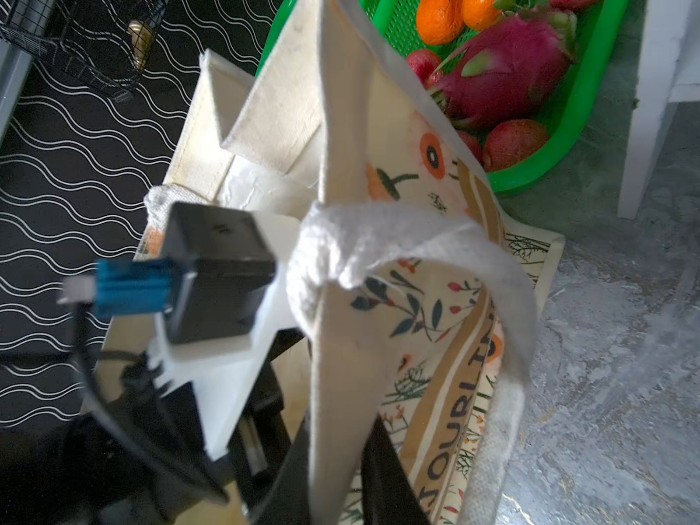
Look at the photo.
Quick one: depth of the point at (160,209)? [cm] Leave out the unit. 19.1
Going by depth from the camera, is the point at (459,111) the nearer one relative to the point at (293,19)? no
The point at (520,501) and the point at (169,202): which is further from the camera? point at (520,501)
At what distance from the camera does the point at (547,193) appear? [cm] Leave out the unit. 30.1
Let me know the depth of the point at (93,23). [cm] Leave out the unit. 40.4
From the point at (520,501), how far is the point at (169,202)? [cm] Leave out the unit. 35.9
